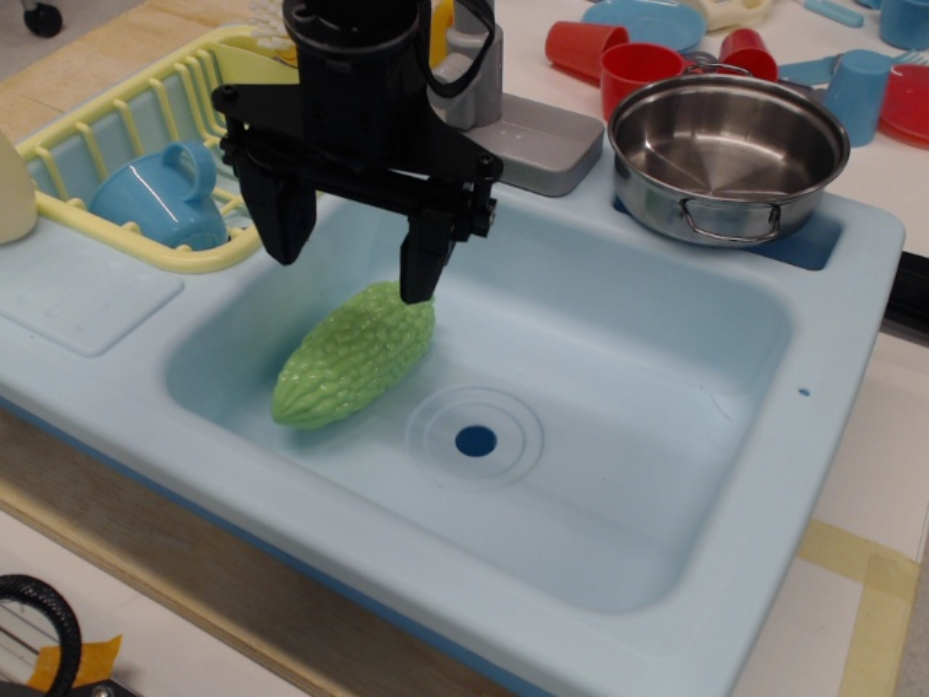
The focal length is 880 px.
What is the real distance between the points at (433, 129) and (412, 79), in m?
0.018
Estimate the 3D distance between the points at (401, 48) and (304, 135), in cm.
5.2
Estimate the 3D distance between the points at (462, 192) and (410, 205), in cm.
1.9
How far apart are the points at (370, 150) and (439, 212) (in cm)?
3.1
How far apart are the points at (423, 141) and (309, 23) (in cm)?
5.7
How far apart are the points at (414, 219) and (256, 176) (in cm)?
5.8
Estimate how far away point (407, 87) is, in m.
0.289
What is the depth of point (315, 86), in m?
0.272
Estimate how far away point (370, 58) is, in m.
0.252
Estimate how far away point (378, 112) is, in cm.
27.3
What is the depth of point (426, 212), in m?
0.296
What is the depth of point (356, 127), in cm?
27.9
